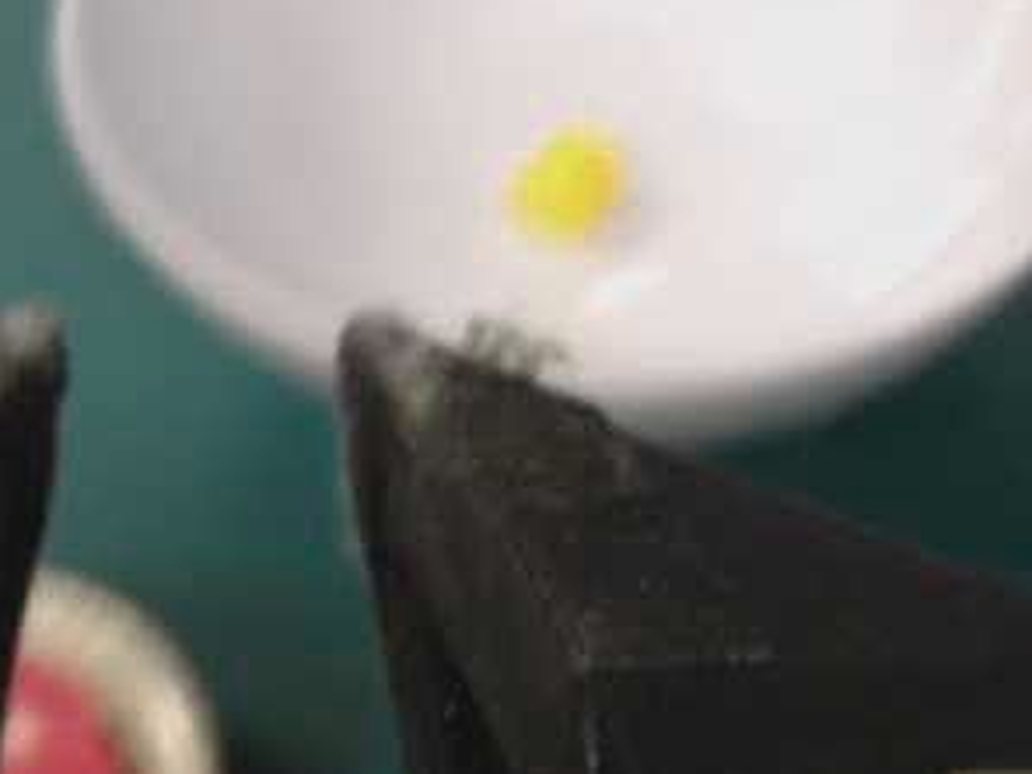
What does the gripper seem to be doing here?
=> It seems to be picking up or placing a small yellow object at a white dish.
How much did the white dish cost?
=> The photo can't show that.
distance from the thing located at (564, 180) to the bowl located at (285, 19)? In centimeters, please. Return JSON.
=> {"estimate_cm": 5.5}
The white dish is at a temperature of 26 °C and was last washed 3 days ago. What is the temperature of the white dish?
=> The white dish is at 26 °C.
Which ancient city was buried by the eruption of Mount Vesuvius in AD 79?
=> Pompeii was buried by that eruption, along with nearby towns such as Herculaneum.
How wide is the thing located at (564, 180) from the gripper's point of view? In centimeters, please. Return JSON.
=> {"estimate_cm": 1.8}
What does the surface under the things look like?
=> It is a plain, dark teal-green surface.
